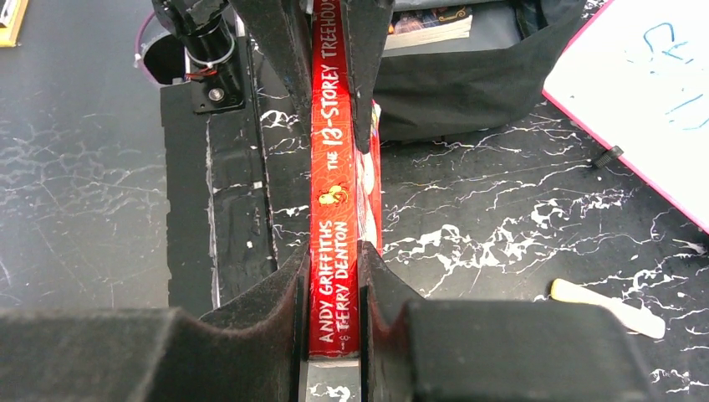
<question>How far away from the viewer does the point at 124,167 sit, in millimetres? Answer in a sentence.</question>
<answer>In camera coordinates, the point at 124,167 has a depth of 457 mm.</answer>
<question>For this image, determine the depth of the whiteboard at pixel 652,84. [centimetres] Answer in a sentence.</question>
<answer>The depth of the whiteboard at pixel 652,84 is 41.2 cm.</answer>
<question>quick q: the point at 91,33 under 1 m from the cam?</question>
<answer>Yes.</answer>
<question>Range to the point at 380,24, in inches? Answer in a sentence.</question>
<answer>Along the camera's viewing axis, the point at 380,24 is 5.0 in out.</answer>
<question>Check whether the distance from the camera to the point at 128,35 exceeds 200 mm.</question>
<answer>Yes.</answer>
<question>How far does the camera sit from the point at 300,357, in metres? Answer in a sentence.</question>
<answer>Along the camera's viewing axis, the point at 300,357 is 0.099 m out.</answer>
